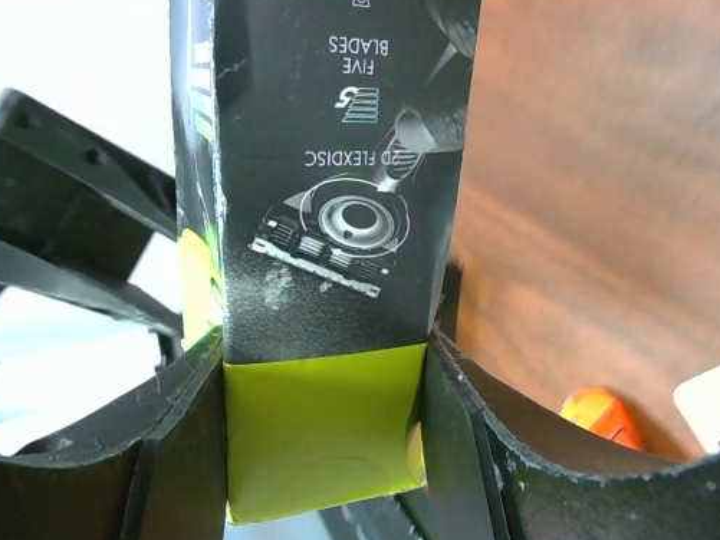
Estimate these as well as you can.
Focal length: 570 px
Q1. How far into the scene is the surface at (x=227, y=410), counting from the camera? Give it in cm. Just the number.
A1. 11.4

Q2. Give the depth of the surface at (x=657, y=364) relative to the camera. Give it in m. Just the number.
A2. 0.330

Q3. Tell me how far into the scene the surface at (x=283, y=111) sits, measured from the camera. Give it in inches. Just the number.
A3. 3.8

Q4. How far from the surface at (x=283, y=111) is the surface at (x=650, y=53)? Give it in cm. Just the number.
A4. 32.1

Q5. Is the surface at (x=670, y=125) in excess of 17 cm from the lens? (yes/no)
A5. Yes

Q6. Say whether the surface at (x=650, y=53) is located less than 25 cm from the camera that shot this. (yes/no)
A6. No

